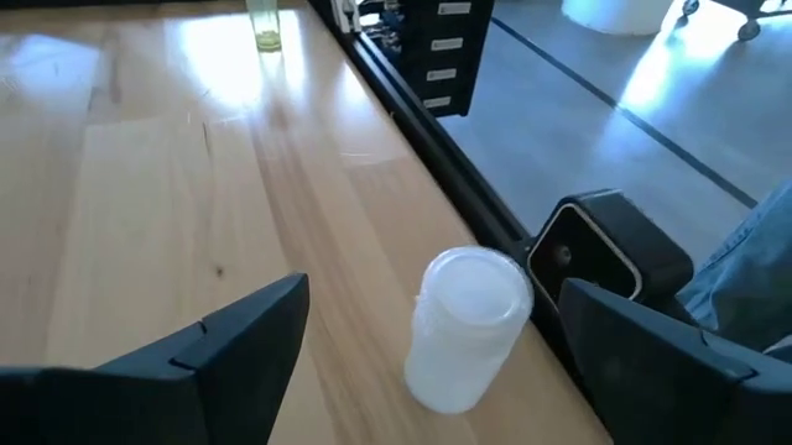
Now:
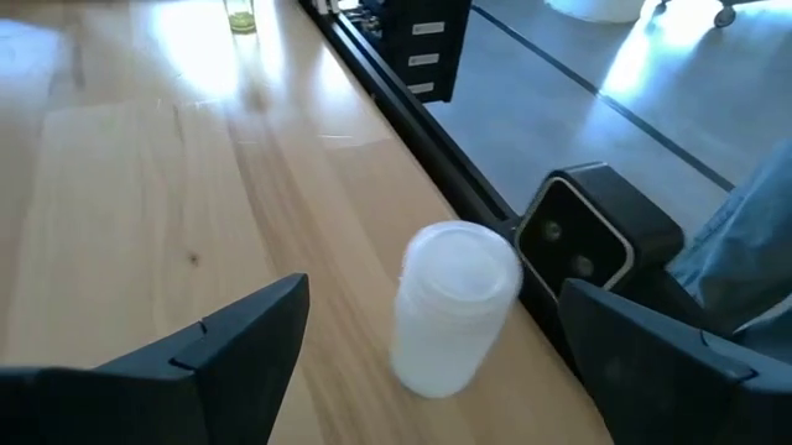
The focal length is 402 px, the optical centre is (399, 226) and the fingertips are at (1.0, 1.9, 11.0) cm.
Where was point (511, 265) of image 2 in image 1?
[523, 289]
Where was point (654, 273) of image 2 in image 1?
[662, 302]
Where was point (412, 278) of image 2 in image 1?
[429, 302]
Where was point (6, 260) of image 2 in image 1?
[49, 267]
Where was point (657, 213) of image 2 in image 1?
[666, 242]
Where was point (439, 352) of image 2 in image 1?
[453, 371]
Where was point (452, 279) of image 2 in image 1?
[467, 304]
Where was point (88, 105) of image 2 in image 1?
[124, 120]
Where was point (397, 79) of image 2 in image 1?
[415, 97]
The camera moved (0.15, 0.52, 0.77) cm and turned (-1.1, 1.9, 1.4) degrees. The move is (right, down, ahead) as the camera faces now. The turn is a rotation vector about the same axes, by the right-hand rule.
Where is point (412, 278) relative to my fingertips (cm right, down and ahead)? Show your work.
Match in image 1: (429, 302)
Lens distortion: small
With the camera's turn undone = (429, 302) rotated by (1.1, -1.9, -1.4) degrees = (417, 293)
Disparity in y = 293 - 278 = 15 px
Pixels from centre = 293 - 226 = 67 px
Depth = (focal length * move down - pixels from centre * move ahead) / disparity = (402 * 0.52 - 67 * 0.77) / 15 = (209.04 - 51.59) / 15 = 157.45 / 15 = 10.5 cm
Right of the camera = (x - centre x) * depth / focal length = (412 - 399) * 10.5 / 402 = 0.3 cm
Down from the camera = (y - centre y) * depth / focal length = (278 - 226) * 10.5 / 402 = 1.4 cm
Offset = (right, down, depth) - fingertips = (0.3, 1.4, 10.5) - (1.0, 1.9, 11.0) = (-0.7, -0.5, -0.5) cm
Would closing now pinch that exact spot? yes
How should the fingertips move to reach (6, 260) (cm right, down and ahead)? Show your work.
Match in image 1: (49, 267)
Lens distortion: small
With the camera's turn undone = (49, 267) rotated by (1.1, -1.9, -1.4) degrees = (27, 269)
Disparity in x = 27 - 6 = 21 px
Pixels from centre = 27 - 399 = -372 px
Depth = (focal length * move right - pixels from centre * move ahead) / disparity = (402 * 0.15 - (-372) * 0.77) / 21 = (60.3 - (-286.44)) / 21 = 346.74 / 21 = 16.5 cm
Right of the camera ~ -16.3 cm
Down from the camera ~ 1.4 cm
Offset = (right, down, depth) - fingertips = (-16.3, 1.4, 16.5) - (1.0, 1.9, 11.0) = (-17.3, -0.5, 5.5) cm
Would closing now pinch that exact spot? no
